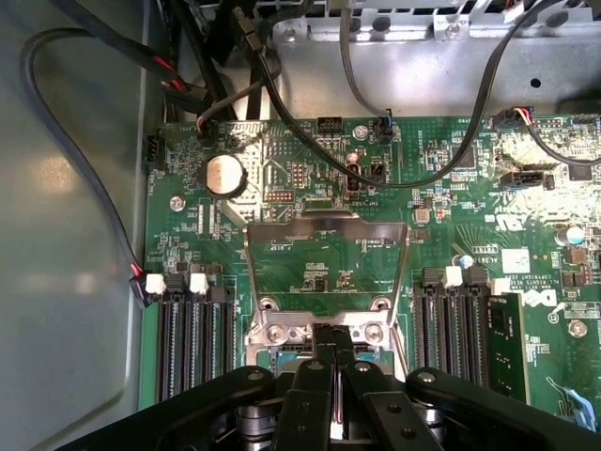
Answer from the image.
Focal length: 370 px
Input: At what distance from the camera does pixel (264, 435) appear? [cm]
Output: 9.6 cm
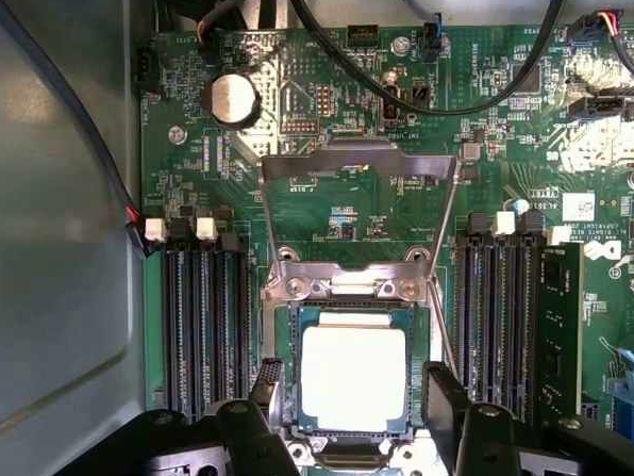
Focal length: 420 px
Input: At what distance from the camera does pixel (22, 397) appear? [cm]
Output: 11.5 cm
